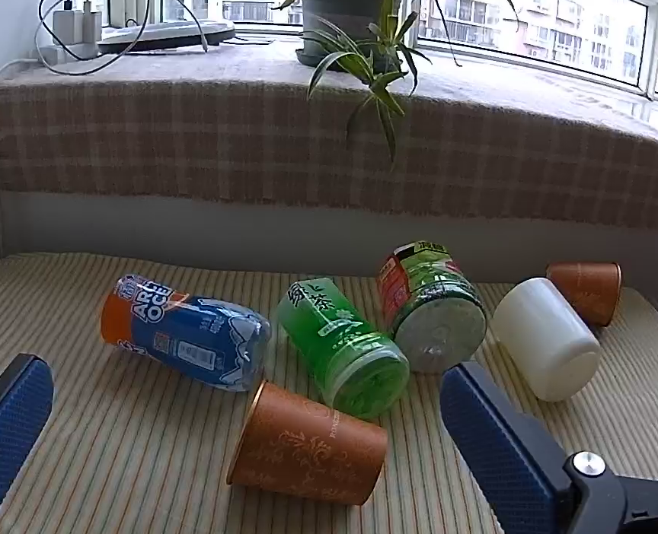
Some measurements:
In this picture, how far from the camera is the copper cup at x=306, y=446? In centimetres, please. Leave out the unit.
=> 25.3
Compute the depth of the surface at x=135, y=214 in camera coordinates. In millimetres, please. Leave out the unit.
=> 505
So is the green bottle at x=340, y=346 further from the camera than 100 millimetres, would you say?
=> Yes.
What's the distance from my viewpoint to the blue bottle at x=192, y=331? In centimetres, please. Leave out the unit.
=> 32.7
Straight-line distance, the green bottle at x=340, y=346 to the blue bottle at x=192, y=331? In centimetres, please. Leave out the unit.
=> 10.7
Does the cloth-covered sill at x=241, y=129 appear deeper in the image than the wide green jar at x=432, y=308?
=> Yes.
